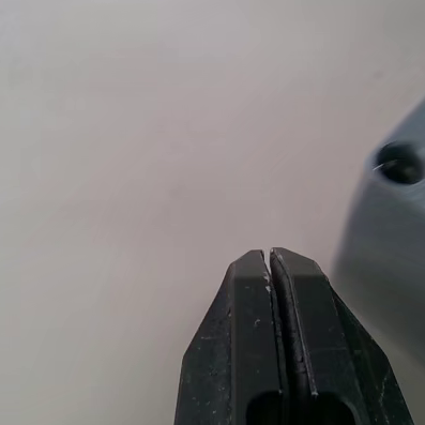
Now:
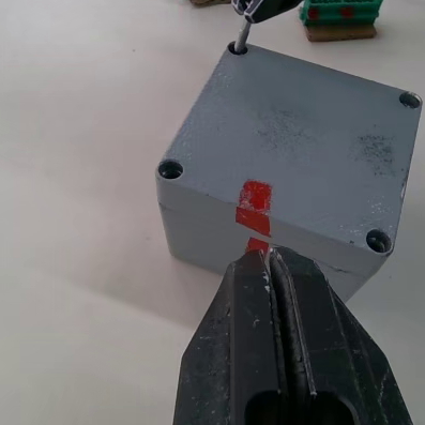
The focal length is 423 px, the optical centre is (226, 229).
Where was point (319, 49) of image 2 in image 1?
out of view
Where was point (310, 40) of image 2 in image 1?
out of view
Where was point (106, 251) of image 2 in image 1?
hidden
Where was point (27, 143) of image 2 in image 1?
[140, 136]
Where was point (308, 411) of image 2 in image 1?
on the gripper
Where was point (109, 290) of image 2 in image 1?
hidden
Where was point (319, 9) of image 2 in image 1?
out of view
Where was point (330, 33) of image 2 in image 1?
out of view
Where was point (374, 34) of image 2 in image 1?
out of view
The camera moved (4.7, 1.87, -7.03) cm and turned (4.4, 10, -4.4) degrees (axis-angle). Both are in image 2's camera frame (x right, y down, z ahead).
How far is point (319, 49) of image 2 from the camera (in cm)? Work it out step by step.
In image 1: out of view, so can't triangulate
Estimated depth ≈ 25.0 cm
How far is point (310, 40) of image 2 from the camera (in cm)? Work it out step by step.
In image 1: out of view, so can't triangulate
Estimated depth ≈ 25.3 cm
